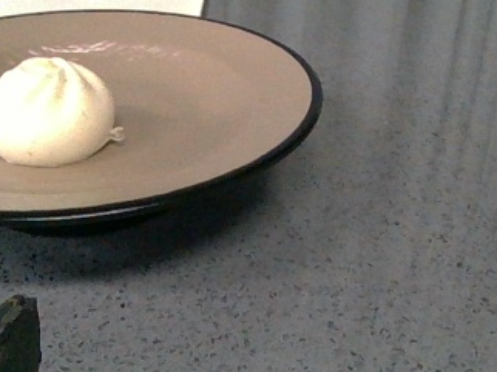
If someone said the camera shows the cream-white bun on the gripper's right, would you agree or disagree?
disagree

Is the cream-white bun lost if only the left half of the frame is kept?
no

